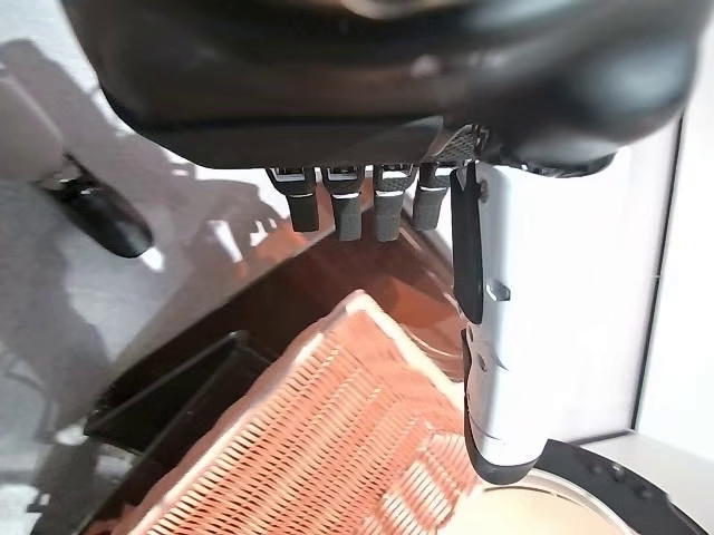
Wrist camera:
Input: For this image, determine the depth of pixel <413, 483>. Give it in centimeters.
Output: 33.1
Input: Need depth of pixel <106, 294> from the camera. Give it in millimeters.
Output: 484
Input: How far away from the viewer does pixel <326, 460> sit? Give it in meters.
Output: 0.291
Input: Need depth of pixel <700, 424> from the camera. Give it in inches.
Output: 53.7
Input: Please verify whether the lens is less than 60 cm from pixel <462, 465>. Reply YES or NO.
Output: YES.
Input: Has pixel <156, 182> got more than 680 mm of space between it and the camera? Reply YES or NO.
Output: NO.
